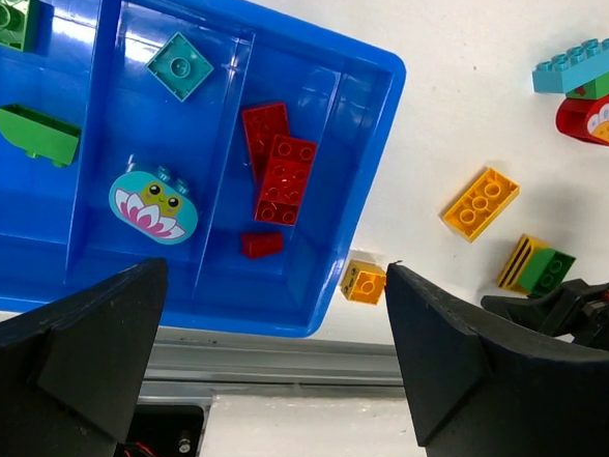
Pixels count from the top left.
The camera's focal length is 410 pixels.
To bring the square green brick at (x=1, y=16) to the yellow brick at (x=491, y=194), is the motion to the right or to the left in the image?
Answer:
Right
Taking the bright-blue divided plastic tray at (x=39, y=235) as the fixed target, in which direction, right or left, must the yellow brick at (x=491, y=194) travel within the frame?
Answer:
Left
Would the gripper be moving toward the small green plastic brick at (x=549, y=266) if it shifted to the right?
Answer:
Yes
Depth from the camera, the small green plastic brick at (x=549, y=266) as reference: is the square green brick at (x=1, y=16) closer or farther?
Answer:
Closer
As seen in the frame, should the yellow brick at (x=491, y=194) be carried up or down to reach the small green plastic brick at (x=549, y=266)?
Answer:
Down
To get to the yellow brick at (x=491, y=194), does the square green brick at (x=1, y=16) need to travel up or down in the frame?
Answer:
Down
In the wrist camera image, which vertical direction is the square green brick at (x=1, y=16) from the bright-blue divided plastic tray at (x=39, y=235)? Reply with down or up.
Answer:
Up
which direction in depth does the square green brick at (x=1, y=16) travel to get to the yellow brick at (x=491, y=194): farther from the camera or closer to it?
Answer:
Farther
